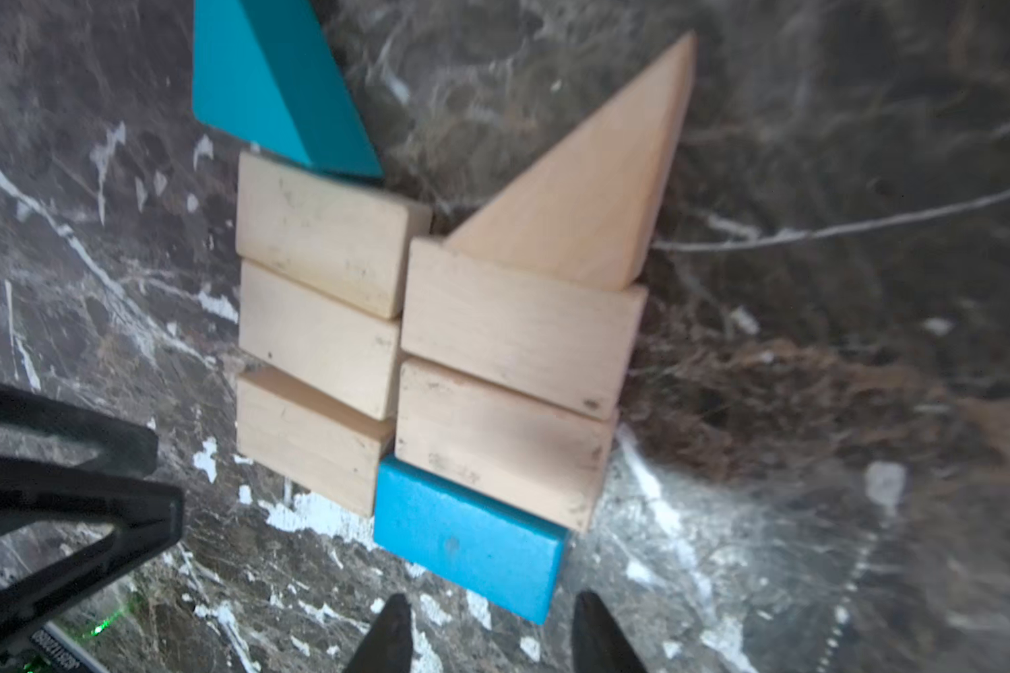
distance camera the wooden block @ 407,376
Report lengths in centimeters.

13.0

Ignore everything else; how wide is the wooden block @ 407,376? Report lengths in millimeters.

30

